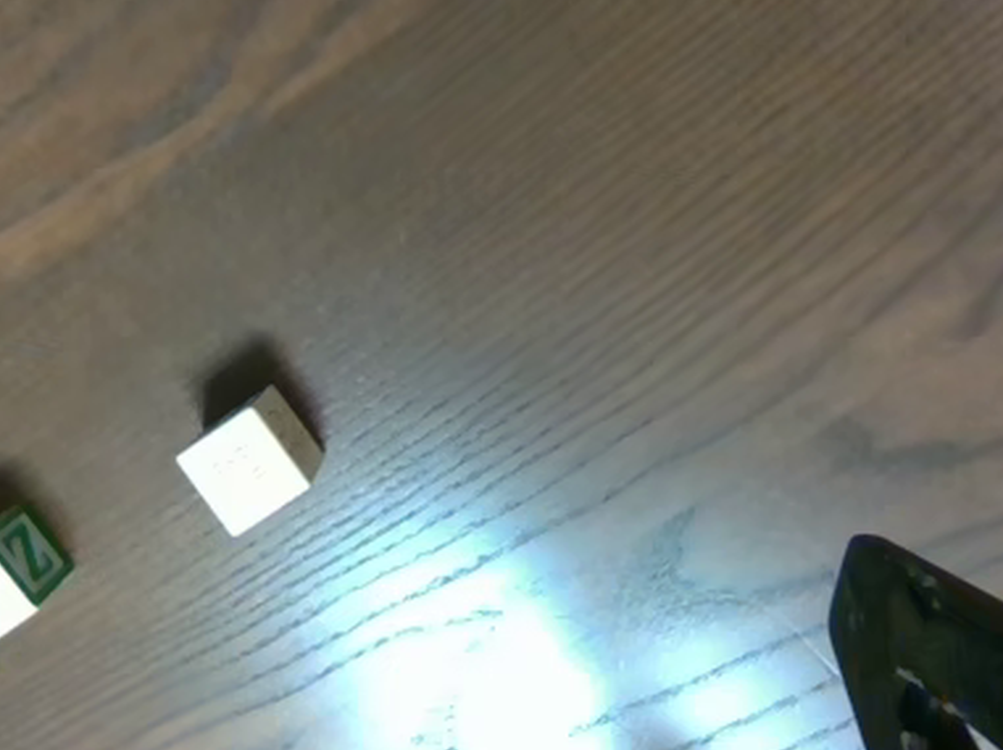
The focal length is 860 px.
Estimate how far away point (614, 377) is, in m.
0.275
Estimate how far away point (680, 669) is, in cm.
28.5
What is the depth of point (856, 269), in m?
0.267
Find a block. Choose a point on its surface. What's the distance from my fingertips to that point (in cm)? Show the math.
Where the fingertips would meet: at (390, 615), depth: about 9.5 cm
Block: at (251, 464), depth: about 25.4 cm
Forward = object depth - fingertip depth = 25.4 - 9.5 = 15.9 cm
Right of the fingertips: about -4.2 cm
Down from the fingertips: about 1.3 cm
Total distance = sqrt(forward^2 + right^2 + down^2) = sqrt(15.9^2 + (-4.2)^2 + 1.3^2) = 16.5 cm
